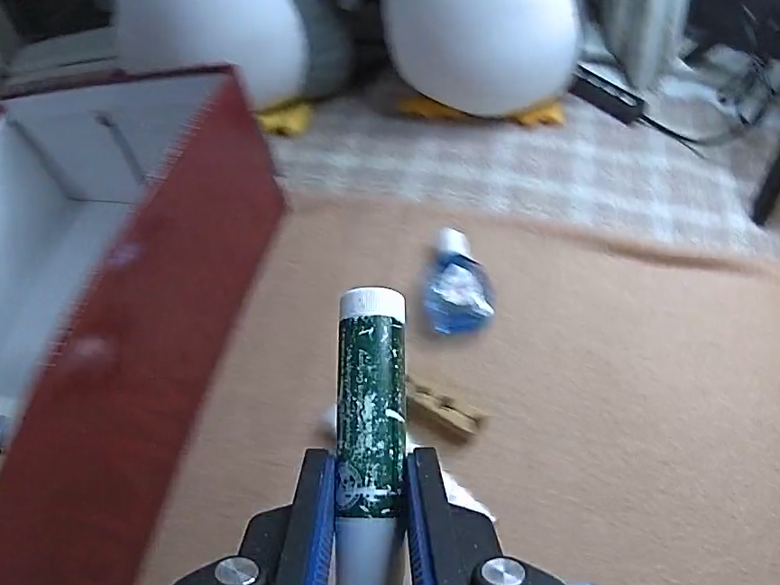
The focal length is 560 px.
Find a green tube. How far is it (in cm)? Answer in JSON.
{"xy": [371, 407], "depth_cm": 11.9}
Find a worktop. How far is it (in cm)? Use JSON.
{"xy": [681, 463], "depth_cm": 21.0}
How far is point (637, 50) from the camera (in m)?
0.324
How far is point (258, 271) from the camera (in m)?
0.295
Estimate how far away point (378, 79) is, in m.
0.385
